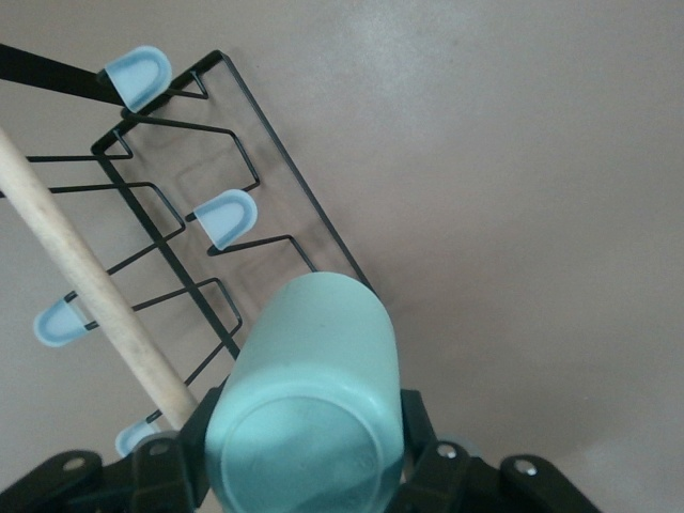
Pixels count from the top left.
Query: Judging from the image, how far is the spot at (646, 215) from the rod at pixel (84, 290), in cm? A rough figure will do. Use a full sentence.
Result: The straight-line distance between the spot at (646, 215) and the rod at pixel (84, 290) is 35 centimeters.
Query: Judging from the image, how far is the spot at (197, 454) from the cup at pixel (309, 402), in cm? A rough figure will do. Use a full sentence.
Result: The straight-line distance between the spot at (197, 454) and the cup at pixel (309, 402) is 4 centimeters.
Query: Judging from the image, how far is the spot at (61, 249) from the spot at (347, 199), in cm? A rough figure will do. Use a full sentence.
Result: The straight-line distance between the spot at (61, 249) and the spot at (347, 199) is 21 centimeters.
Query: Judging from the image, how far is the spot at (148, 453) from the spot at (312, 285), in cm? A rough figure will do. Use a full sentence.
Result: The straight-line distance between the spot at (148, 453) and the spot at (312, 285) is 8 centimeters.
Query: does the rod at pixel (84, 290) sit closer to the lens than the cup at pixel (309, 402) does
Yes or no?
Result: no
